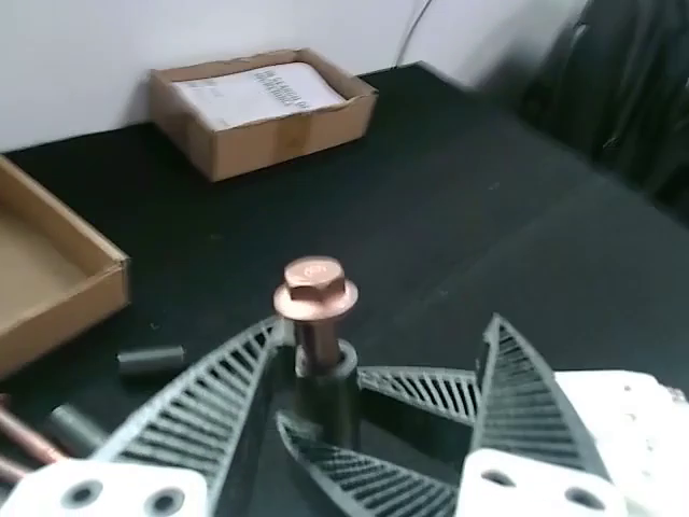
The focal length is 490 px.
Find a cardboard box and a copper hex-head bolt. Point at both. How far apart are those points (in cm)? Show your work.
Cardboard box: at (233, 151), depth ≈ 41.9 cm
Copper hex-head bolt: at (317, 295), depth ≈ 11.3 cm
Difference in the image plane ≈ 12.7 cm
Depth difference = 41.9 − 11.3 = 30.6 cm
Distance = √(difference in the image plane² + depth difference²) = √(12.7² + 30.6²) = 33.1 cm
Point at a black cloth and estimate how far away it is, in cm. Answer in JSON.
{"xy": [458, 218], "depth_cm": 45.1}
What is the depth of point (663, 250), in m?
0.469
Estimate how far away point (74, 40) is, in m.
0.394
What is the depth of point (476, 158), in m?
0.521
